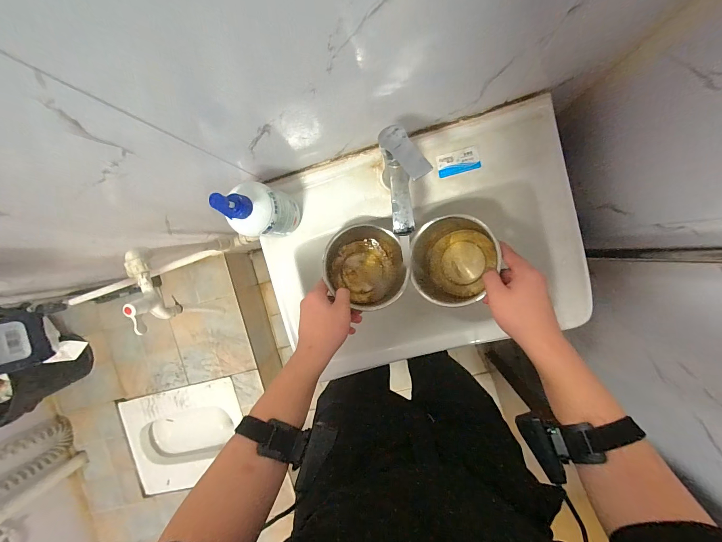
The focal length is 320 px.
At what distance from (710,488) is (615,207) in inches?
17.81

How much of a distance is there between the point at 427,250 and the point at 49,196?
1019 mm

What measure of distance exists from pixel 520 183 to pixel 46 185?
3.744 feet

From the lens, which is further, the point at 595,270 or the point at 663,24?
the point at 595,270

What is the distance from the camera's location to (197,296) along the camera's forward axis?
1208 mm

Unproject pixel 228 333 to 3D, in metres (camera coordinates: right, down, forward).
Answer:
(-0.499, 0.235, 1.188)

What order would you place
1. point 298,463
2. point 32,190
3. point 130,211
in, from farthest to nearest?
point 32,190 > point 130,211 > point 298,463

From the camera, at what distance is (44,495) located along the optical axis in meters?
1.18

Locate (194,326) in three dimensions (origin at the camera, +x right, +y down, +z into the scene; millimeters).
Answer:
(-638, 213, 1211)

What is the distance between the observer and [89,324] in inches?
49.55

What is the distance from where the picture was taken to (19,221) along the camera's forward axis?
2.626 ft

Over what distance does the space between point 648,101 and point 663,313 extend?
314mm

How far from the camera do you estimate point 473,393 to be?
76.8 cm

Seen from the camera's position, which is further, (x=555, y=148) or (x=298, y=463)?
(x=555, y=148)

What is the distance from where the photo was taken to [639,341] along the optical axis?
561mm

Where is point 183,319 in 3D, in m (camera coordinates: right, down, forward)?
(-0.676, 0.182, 1.200)

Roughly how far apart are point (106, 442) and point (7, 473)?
10.72 inches

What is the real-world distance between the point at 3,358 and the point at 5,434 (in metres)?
0.95

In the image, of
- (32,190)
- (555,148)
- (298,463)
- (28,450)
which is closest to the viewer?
(298,463)

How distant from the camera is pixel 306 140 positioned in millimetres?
526

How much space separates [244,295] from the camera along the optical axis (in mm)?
1213

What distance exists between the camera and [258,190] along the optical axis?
42.7 centimetres

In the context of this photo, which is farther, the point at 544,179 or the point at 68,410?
the point at 68,410
